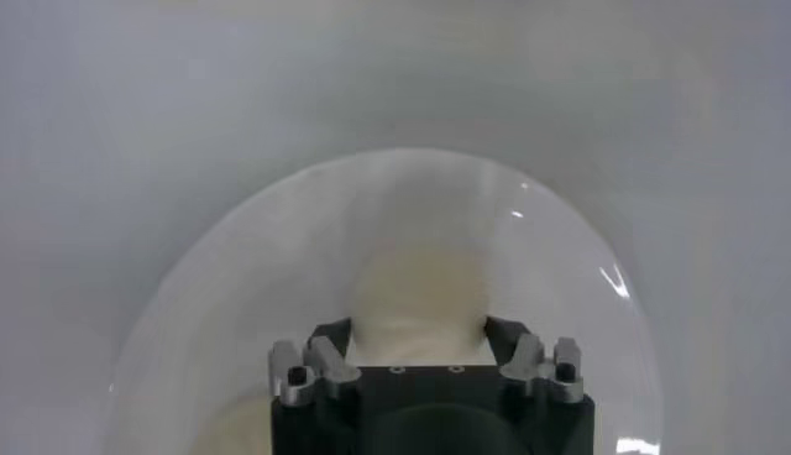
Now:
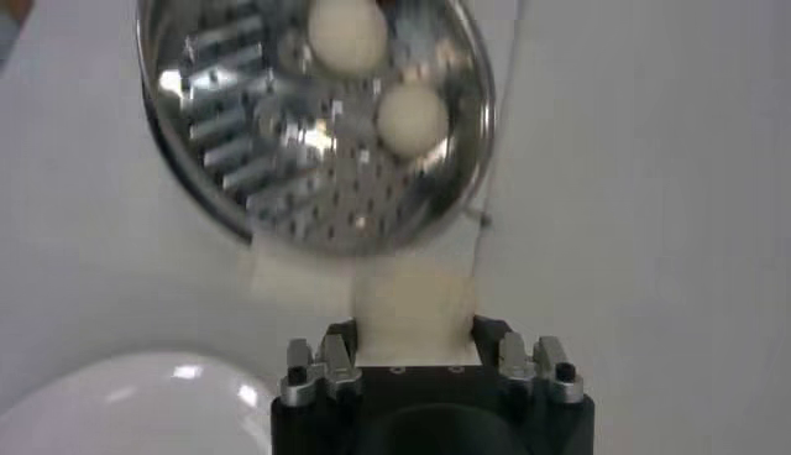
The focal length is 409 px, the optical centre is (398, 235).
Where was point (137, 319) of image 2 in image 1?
[321, 122]
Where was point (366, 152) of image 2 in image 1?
out of view
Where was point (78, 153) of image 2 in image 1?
out of view
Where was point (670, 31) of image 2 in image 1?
out of view
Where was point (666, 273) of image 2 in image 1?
out of view
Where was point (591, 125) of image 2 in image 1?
out of view
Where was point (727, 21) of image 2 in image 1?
out of view
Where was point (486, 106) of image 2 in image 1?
out of view
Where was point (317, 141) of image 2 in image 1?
out of view
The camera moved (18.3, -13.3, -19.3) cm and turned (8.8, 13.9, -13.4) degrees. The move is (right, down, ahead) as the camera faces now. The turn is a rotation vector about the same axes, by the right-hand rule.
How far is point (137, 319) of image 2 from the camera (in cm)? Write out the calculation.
Match in image 1: (321, 122)
Lens distortion: small
With the camera's turn undone = (321, 122) rotated by (-8.8, -13.9, 13.4) degrees = (240, 155)
Disparity in y = 155 - 319 = -164 px
Pixels from centre = 155 - 235 = -80 px
Depth = (focal length * move down - pixels from centre * move ahead) / disparity = (409 * (-13.3) - (-80) * (-19.3)) / (-164) = (-5439.7 - 1544) / (-164) = -6983.7 / (-164) = 42.6 cm
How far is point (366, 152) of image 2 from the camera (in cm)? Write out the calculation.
Match in image 1: out of view, so can't triangulate
Depth ≈ 39.9 cm
